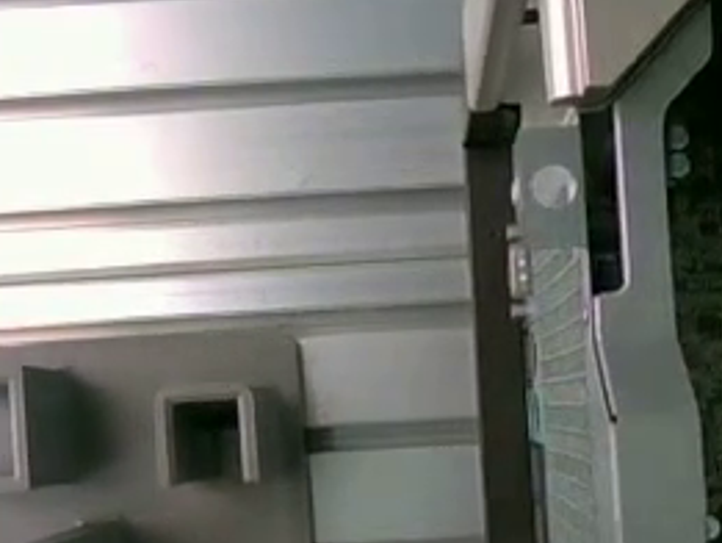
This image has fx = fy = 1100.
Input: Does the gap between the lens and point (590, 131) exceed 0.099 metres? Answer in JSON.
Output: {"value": true}
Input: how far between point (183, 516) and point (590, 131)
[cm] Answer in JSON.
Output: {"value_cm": 20.8}
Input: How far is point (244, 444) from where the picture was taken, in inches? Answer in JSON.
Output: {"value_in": 12.9}
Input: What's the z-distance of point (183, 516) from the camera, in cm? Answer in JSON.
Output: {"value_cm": 36.4}
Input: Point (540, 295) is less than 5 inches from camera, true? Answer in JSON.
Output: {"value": false}
